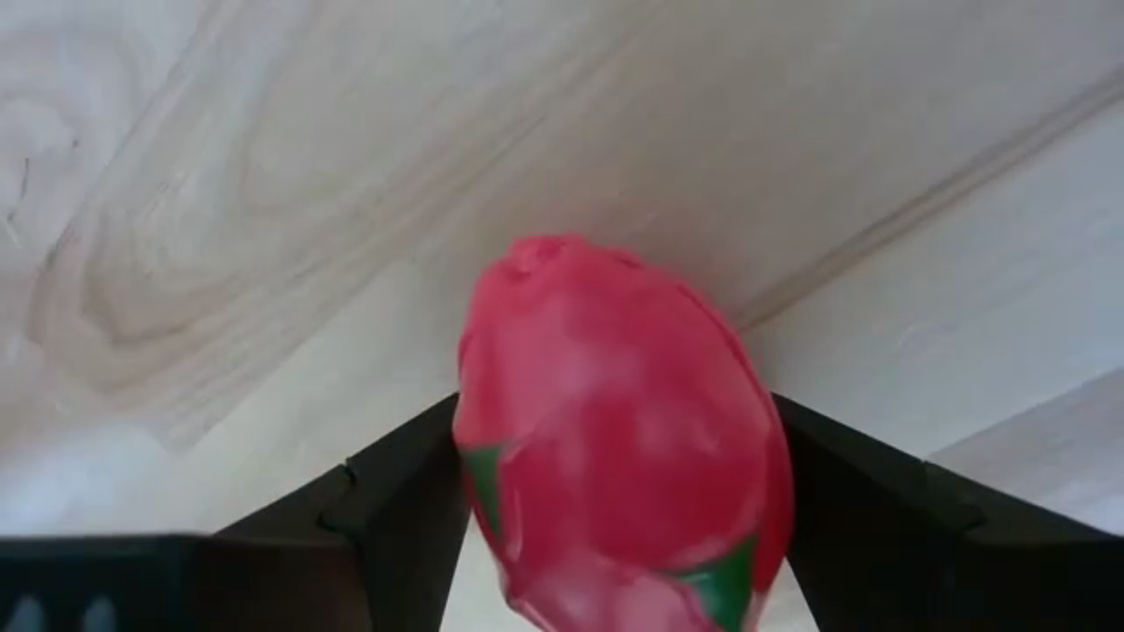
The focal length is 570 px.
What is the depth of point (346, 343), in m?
0.110
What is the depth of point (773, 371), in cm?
10.1
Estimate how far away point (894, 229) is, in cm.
8.8
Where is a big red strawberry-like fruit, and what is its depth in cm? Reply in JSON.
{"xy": [613, 438], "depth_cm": 7.0}
